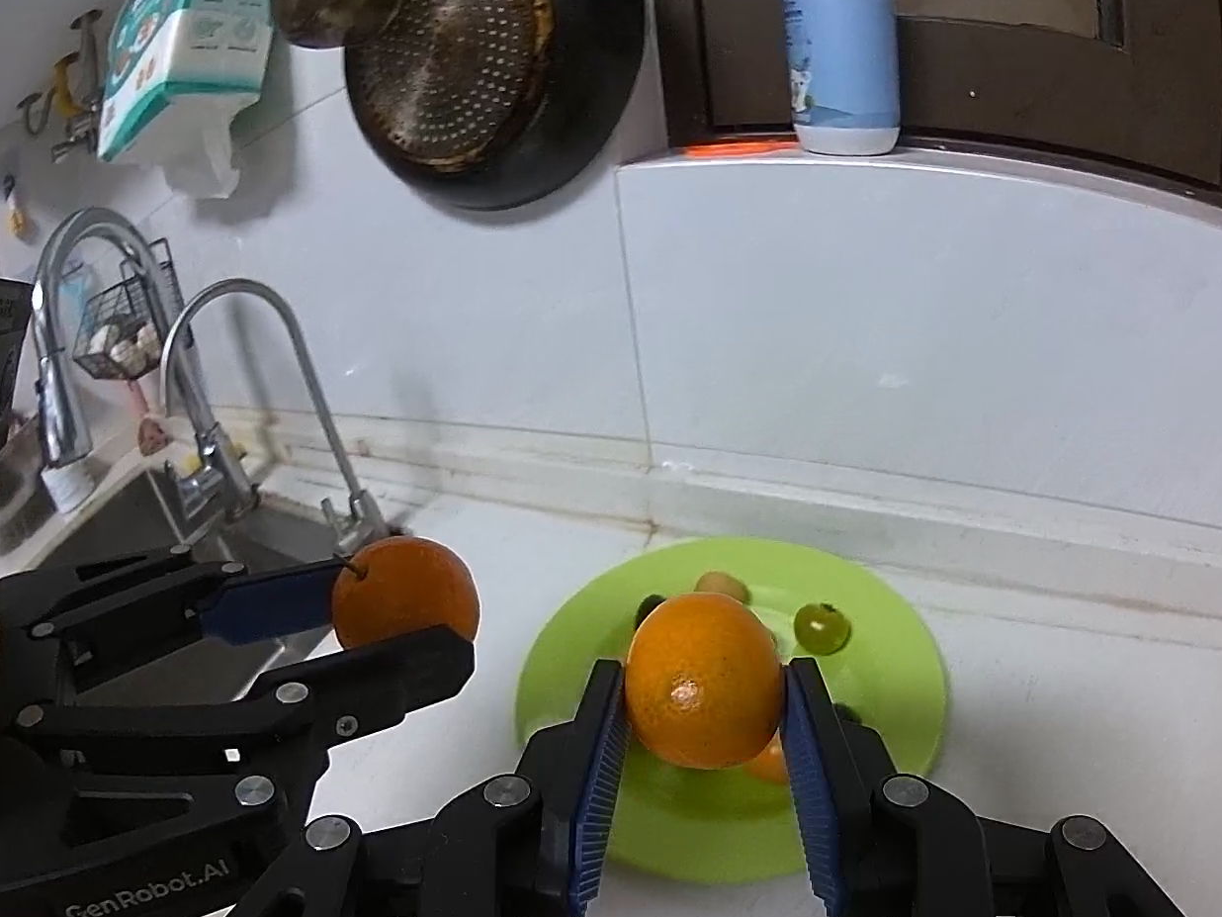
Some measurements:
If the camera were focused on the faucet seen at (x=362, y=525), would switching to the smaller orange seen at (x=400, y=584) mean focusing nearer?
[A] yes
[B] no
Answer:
[A] yes
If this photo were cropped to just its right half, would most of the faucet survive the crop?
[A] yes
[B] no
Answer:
[B] no
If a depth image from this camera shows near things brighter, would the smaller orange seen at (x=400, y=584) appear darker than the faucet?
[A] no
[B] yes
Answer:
[A] no
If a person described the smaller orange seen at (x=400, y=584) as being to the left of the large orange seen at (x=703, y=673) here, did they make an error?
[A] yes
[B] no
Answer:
[B] no
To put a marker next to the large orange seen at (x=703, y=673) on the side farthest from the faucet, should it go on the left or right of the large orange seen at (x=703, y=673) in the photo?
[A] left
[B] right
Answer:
[B] right
